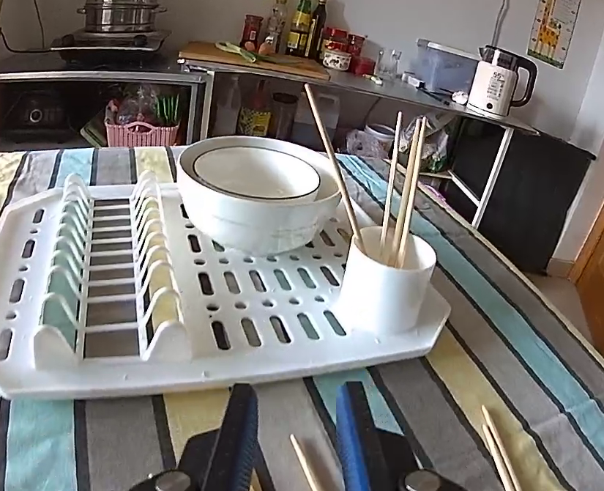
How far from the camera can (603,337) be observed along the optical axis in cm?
158.2

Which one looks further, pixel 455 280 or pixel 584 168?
pixel 584 168

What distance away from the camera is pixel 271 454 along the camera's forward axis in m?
0.246

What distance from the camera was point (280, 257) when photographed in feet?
1.394

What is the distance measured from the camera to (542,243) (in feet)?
6.558

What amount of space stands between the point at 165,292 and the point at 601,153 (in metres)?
2.164

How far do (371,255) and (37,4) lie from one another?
1.684 metres

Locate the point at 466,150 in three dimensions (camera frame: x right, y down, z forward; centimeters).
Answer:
(68.1, -40.0, 175.8)

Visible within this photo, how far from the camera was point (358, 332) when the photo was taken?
345 millimetres

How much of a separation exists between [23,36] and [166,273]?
1493mm

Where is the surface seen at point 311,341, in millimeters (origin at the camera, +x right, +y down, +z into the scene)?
(7, 70, 326)

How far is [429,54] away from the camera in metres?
1.520

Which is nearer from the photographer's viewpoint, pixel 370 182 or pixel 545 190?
pixel 370 182

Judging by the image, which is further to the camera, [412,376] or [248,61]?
[248,61]

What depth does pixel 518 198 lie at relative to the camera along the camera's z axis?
1.863 m

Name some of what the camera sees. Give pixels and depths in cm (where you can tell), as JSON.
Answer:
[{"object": "white dish rack", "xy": [155, 381], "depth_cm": 26.1}, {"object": "kettle", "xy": [503, 88], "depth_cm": 131.8}, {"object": "white cup", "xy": [386, 289], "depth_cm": 32.6}, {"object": "white bowl", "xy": [258, 187]}]

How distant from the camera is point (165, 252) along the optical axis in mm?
359

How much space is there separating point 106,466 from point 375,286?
220 mm
